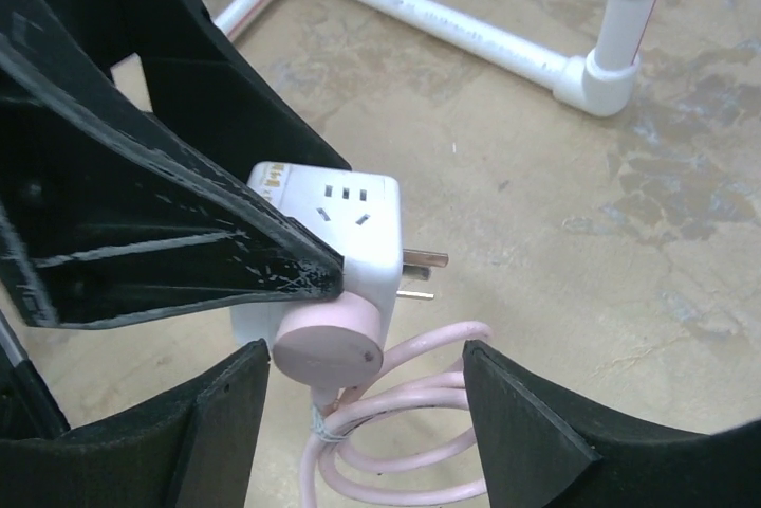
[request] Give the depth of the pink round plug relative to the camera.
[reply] Its depth is about 14.5cm.
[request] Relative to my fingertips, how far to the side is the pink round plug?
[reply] Something like 1.2cm to the left.
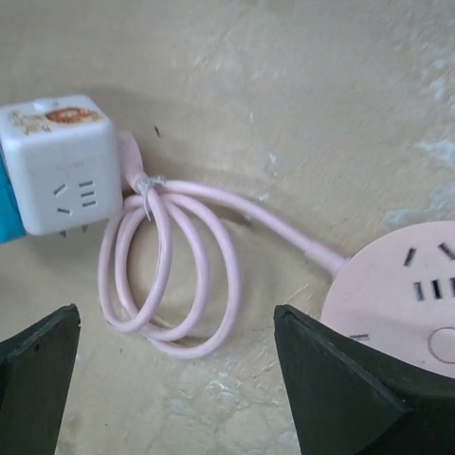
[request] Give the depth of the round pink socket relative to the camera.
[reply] Its depth is about 16.2cm.
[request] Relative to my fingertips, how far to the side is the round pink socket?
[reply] Something like 10.9cm to the right.
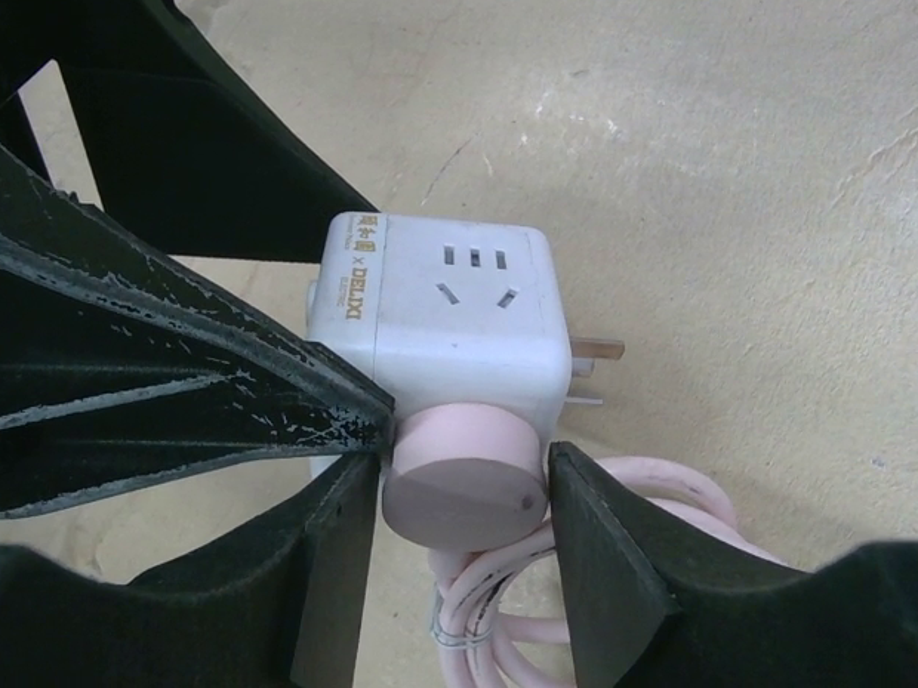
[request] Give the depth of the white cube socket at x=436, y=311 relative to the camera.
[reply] Its depth is about 14.3cm.
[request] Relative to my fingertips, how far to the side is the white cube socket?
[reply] Something like 0.6cm to the left.
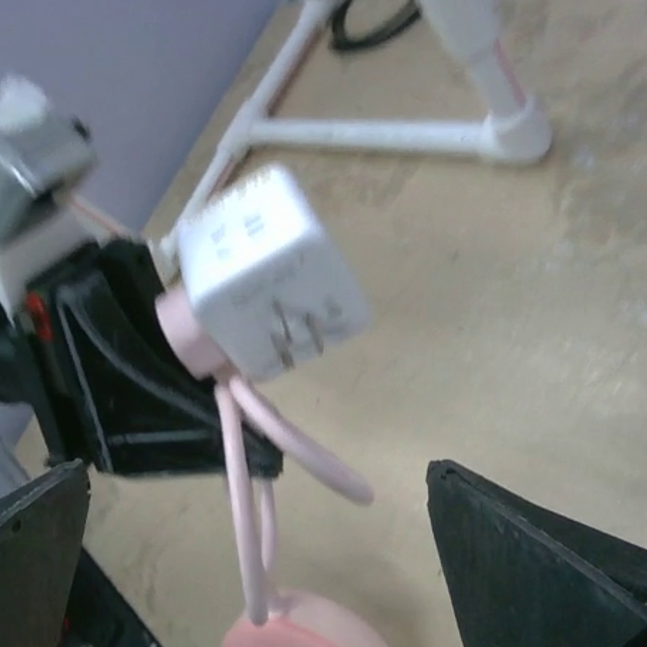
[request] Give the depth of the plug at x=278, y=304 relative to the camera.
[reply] Its depth is about 22.2cm.
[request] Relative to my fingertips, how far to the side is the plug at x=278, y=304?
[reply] Something like 0.6cm to the right.
